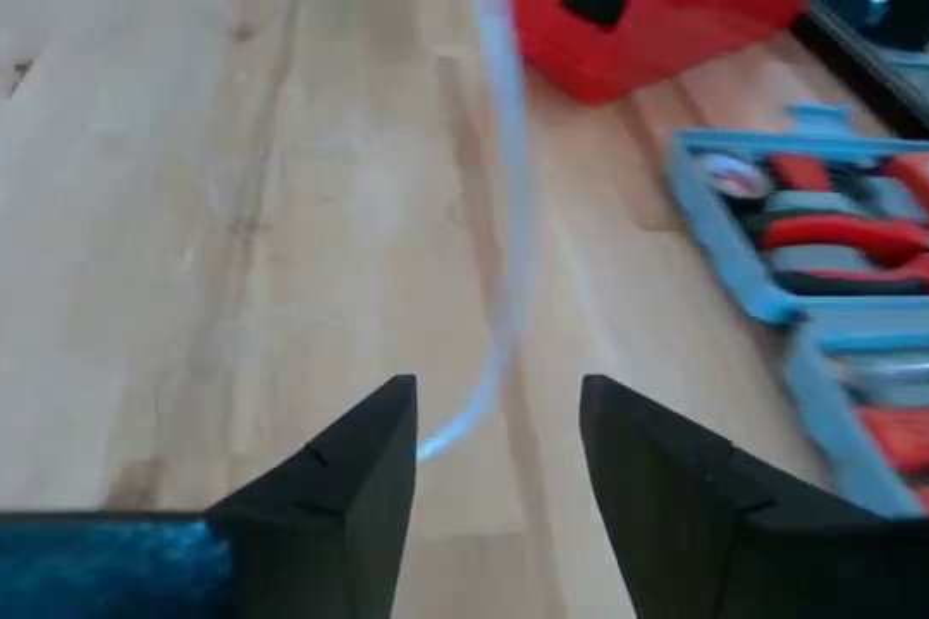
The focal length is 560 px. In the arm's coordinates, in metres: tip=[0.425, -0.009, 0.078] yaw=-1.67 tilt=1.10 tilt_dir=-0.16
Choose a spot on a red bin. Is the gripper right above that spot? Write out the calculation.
Red bin: at (602, 45)
Spot straight below the gripper: (452, 547)
Gap right in the picture ≈ 0.075 m
Gap up in the picture ≈ 0.245 m
Picture right, in the arm's axes = (cos(yaw), sin(yaw)) = (cos(-1.67), sin(-1.67)) = (-0.099, -0.995)
Picture up, in the arm's axes = (-sin(yaw), cos(yaw)) = (0.995, -0.099)
Move = gap right × picture right + gap up × picture up = 0.075 × (-0.099, -0.995) + 0.245 × (0.995, -0.099) = (0.236, -0.099) m
New position = tip + move = (0.425, -0.009) + (0.236, -0.099) = (0.661, -0.108) m
Length of the move = √(0.236² + (-0.099)²) = 0.256 m
Lined up (within 0.02 m)? 0.256 ≥ 0.02, so no
